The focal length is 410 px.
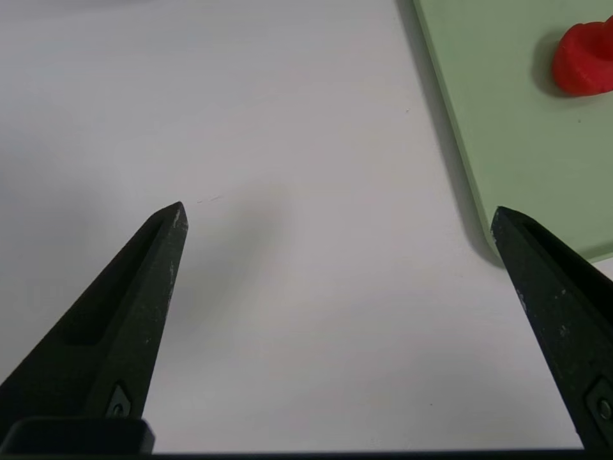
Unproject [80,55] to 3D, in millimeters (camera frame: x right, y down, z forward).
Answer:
(-133, -103, 243)

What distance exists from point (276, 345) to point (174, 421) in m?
0.068

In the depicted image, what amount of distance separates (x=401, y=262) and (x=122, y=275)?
0.179 meters

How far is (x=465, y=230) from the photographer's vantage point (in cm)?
24.7

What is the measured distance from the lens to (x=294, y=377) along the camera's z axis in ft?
0.752

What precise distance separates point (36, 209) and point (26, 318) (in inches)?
2.37

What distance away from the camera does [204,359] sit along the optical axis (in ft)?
0.744

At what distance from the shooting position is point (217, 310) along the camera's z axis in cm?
23.1

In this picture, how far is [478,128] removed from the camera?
25.4cm

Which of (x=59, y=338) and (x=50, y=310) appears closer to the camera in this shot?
(x=59, y=338)

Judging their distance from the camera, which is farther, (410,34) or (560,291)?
(410,34)

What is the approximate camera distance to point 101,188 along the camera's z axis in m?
0.234

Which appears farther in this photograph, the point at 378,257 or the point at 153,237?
the point at 378,257

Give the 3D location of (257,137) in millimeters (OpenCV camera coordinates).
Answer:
(-29, -55, 244)

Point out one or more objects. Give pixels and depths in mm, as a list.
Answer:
- red rubber duck (599, 52): 240 mm

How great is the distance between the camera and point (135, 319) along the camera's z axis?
0.084 metres

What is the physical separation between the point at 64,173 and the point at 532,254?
238 mm

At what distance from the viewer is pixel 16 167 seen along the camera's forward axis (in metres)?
0.232
